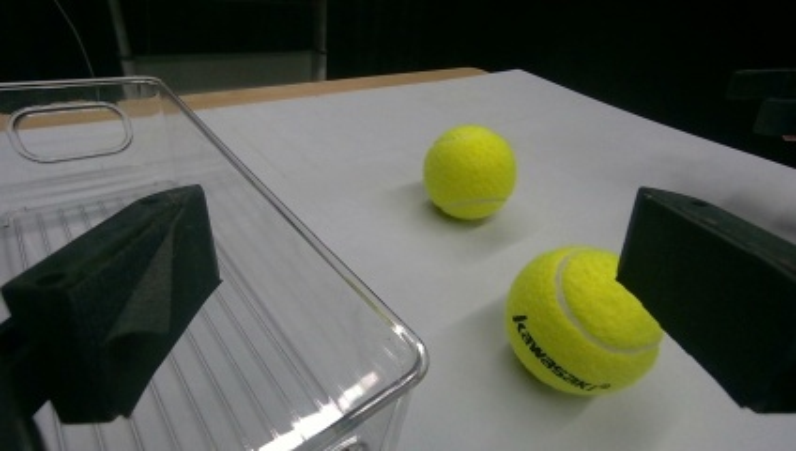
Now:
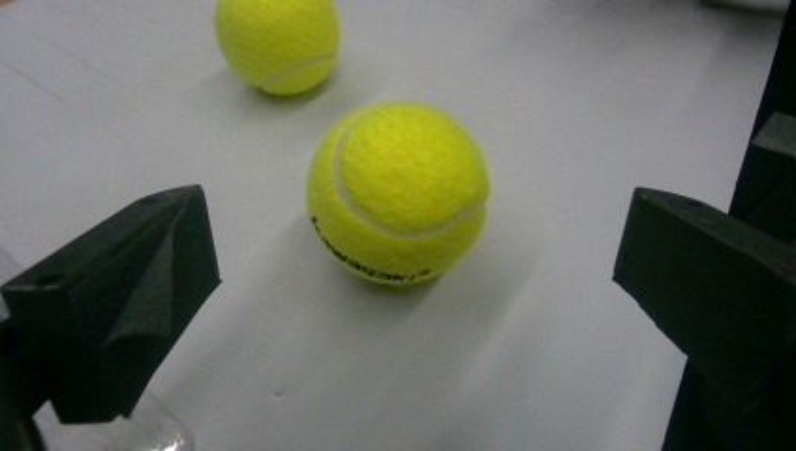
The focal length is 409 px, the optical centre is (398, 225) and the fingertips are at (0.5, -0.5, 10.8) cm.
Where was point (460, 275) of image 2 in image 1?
[609, 405]
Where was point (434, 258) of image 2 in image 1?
[621, 375]
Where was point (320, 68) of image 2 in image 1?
[494, 206]
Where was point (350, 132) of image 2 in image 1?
[570, 261]
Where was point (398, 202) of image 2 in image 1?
[610, 321]
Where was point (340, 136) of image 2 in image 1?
[560, 261]
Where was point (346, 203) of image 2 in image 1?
[564, 312]
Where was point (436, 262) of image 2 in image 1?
[620, 379]
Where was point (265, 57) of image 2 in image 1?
[464, 188]
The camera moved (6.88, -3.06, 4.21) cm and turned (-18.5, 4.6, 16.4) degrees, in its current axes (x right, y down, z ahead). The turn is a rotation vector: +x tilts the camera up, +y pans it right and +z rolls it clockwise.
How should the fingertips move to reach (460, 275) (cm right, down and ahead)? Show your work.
Match in image 1: (609, 405)
Lens distortion: small
With the camera's turn undone = (609, 405) rotated by (18.5, -4.6, -16.4) degrees = (578, 206)
Parallax in x = 578 - 460 = 118 px
Pixels from centre = 578 - 398 = 180 px
Depth = (focal length * move right - pixels from centre * move ahead) / parallax = (409 * 6.88 - 180 * 4.21) / 118 = (2813.92 - 757.8) / 118 = 2056.12 / 118 = 17.4 cm
Right of the camera = (x - centre x) * depth / focal length = (460 - 398) * 17.4 / 409 = 2.6 cm
Down from the camera = (y - centre y) * depth / focal length = (275 - 225) * 17.4 / 409 = 2.1 cm
From the fingertips = (right, down, depth) - fingertips = (2.6, 2.1, 17.4) - (0.5, -0.5, 10.8) = (2.1, 2.6, 6.6) cm
Between the fingers? no
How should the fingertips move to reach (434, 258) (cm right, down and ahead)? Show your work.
Match in image 1: (621, 375)
Lens distortion: small
With the camera's turn undone = (621, 375) rotated by (18.5, -4.6, -16.4) degrees = (585, 177)
Parallax in x = 585 - 434 = 151 px
Pixels from centre = 585 - 398 = 187 px
Depth = (focal length * move right - pixels from centre * move ahead) / parallax = (409 * 6.88 - 187 * 4.21) / 151 = (2813.92 - 787.27) / 151 = 2026.65 / 151 = 13.4 cm
Right of the camera = (x - centre x) * depth / focal length = (434 - 398) * 13.4 / 409 = 1.2 cm
Down from the camera = (y - centre y) * depth / focal length = (258 - 225) * 13.4 / 409 = 1.1 cm
From the fingertips = (right, down, depth) - fingertips = (1.2, 1.1, 13.4) - (0.5, -0.5, 10.8) = (0.7, 1.6, 2.6) cm
Between the fingers? no
